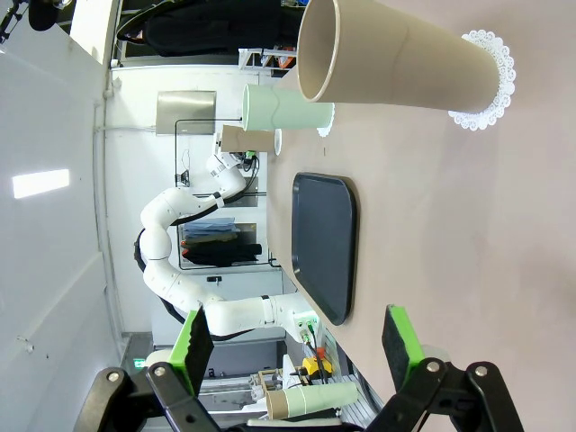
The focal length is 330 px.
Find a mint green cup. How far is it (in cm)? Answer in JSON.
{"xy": [271, 108], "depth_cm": 54.2}
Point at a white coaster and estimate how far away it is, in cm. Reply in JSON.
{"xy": [482, 38], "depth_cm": 22.4}
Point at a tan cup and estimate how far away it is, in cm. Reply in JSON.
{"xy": [364, 53], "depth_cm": 17.7}
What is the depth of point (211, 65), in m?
3.919
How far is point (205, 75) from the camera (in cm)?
392.8
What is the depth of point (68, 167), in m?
2.743
